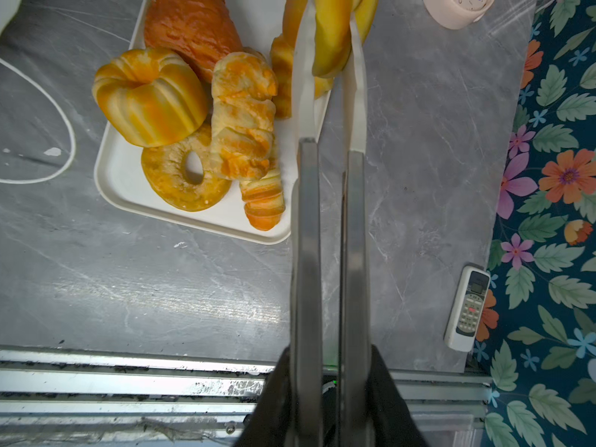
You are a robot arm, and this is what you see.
<question>distance from camera to the fluted cake @ 148,97? Reply in plain English.</question>
<answer>Around 0.228 meters.</answer>
<question>Depth to the fake bread @ 240,116, please. Reply in plain English.</question>
<answer>Approximately 0.239 meters.</answer>
<question>What's farther from the viewpoint: pixel 454,31 or the darker loaf @ 193,27? Reply in plain English.</question>
<answer>Probably pixel 454,31.</answer>
